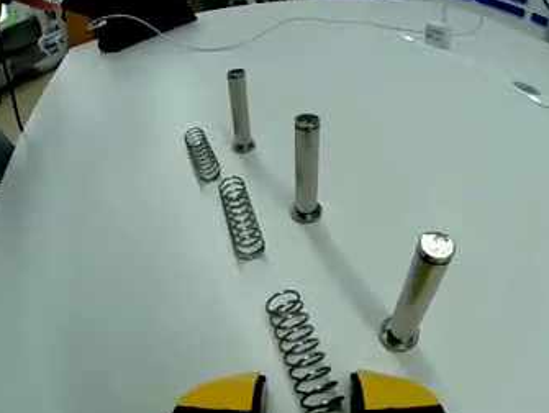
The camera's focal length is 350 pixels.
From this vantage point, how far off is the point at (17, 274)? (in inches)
6.6 inches
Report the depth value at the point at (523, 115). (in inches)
11.2 inches
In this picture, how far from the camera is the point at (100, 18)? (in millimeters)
485 millimeters
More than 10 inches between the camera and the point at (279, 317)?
Nope
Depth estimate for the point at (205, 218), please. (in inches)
7.6 inches
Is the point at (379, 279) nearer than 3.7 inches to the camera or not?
Nope
